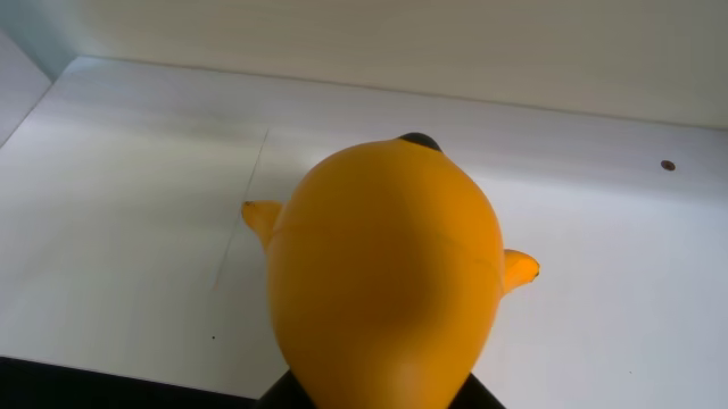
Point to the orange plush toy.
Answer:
(385,274)

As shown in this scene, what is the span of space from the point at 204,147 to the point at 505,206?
0.181 m

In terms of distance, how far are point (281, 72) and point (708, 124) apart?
28.2 cm

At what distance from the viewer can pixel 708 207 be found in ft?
0.681

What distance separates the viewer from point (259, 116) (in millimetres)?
237

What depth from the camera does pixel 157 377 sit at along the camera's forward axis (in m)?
0.161

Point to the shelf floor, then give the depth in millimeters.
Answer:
(126,239), 194 millimeters

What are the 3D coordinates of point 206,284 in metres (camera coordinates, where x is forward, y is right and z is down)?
(0.182, -0.074, 0.039)

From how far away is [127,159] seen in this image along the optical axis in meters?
0.219

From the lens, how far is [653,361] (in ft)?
0.544

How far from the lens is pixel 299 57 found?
0.238 meters

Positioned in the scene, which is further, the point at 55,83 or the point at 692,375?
the point at 55,83

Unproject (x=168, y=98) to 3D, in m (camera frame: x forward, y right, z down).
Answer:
(0.244, -0.125, -0.071)

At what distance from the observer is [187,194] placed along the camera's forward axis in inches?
8.16

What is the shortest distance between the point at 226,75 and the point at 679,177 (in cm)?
29.4

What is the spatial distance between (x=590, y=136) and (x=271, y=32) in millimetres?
210

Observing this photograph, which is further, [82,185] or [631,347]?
[82,185]

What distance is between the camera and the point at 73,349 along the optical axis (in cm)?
16.7
